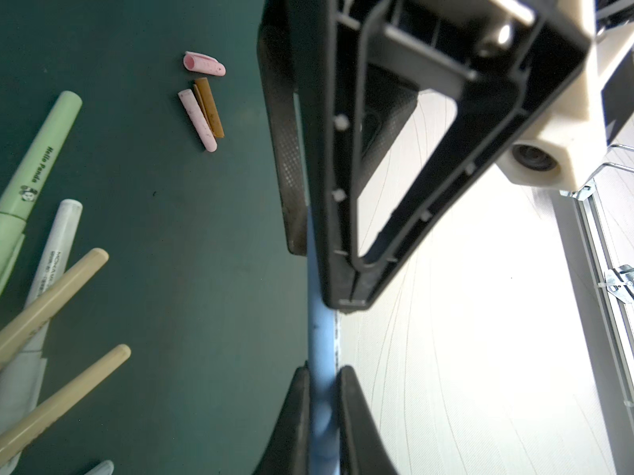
viewer distance to the point at (73, 154): 174 millimetres.
the point at (549, 458) depth from viewpoint: 461 millimetres.
the point at (394, 215) distance from viewpoint: 70 millimetres.
range to the point at (554, 342): 503 millimetres.
farther from camera (the point at (593, 287) vs the point at (300, 413)): The point at (593, 287).
straight-line distance the point at (593, 287) to the point at (554, 342): 130 millimetres.
sensor-to-point at (614, 108) distance: 90 millimetres.
